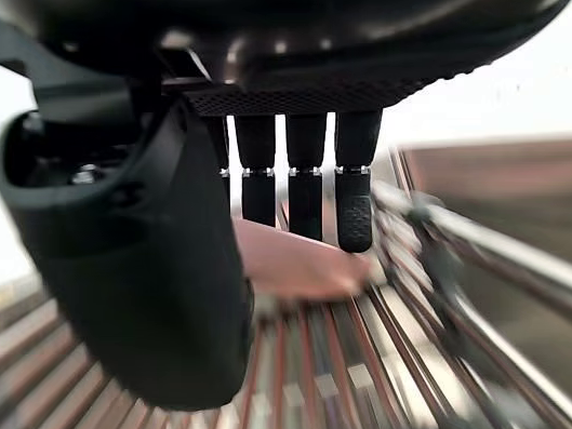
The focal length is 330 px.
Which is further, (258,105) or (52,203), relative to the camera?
(258,105)

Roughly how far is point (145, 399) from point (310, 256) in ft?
0.236

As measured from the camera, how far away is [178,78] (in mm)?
65

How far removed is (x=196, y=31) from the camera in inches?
1.76

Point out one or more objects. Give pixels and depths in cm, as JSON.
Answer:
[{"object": "pink plate", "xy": [307, 269], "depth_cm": 12.1}]

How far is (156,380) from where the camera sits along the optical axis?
63mm

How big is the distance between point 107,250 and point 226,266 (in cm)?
2.5

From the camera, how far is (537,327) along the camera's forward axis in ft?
0.566

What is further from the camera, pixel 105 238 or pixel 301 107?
pixel 301 107

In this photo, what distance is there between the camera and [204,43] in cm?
4.7

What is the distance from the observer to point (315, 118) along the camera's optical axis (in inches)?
5.26

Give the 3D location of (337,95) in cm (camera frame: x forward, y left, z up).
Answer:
(8.8, -1.4, 3.2)

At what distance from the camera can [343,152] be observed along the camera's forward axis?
0.137 meters

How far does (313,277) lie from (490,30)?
3.44 inches

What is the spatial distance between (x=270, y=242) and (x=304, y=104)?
2.00 inches

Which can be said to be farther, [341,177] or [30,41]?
[341,177]

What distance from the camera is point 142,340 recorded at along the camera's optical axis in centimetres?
5.7

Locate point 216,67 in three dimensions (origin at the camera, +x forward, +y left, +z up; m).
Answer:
(0.060, 0.013, 0.028)
